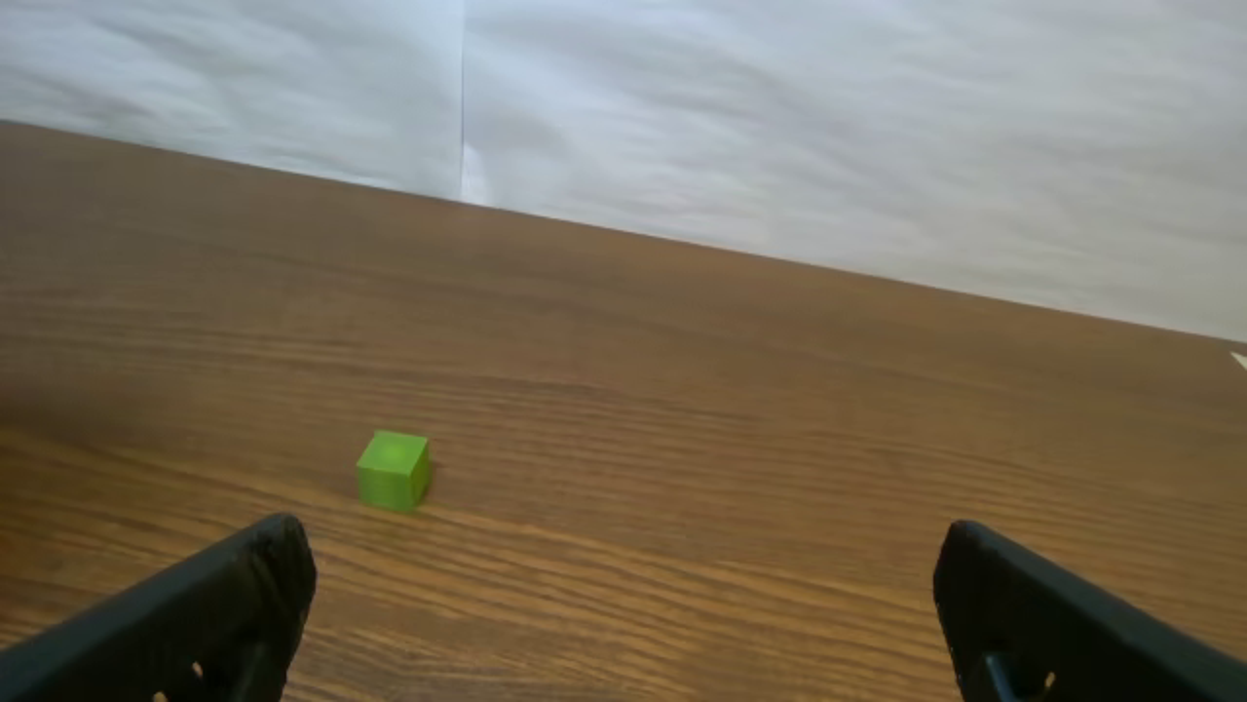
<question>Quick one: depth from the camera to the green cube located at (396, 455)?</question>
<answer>about 31.2 centimetres</answer>
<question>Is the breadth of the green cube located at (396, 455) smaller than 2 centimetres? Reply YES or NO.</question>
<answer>NO</answer>
